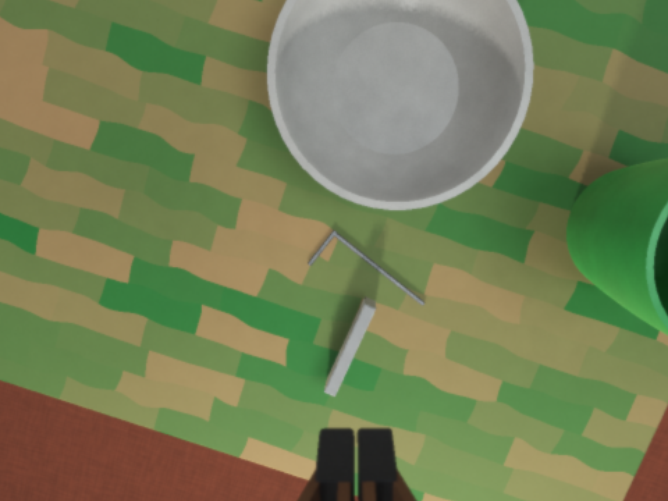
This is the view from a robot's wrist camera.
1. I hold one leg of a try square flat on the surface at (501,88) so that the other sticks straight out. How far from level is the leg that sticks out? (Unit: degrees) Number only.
27
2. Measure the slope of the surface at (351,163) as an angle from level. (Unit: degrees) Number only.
50
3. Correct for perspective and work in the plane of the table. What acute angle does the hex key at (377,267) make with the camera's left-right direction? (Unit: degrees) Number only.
38
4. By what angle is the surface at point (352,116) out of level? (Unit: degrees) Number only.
0
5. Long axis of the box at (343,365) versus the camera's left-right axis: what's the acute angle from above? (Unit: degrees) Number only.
66
